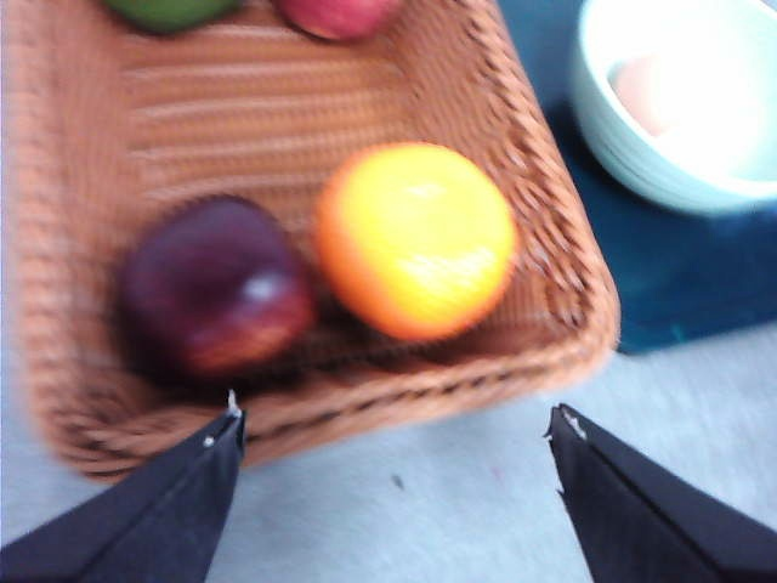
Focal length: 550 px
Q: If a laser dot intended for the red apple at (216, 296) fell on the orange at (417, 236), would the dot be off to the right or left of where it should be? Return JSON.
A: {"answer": "right"}
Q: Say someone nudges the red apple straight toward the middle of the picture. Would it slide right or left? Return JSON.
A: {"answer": "right"}
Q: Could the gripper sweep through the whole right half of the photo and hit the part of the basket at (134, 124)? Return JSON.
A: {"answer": "no"}
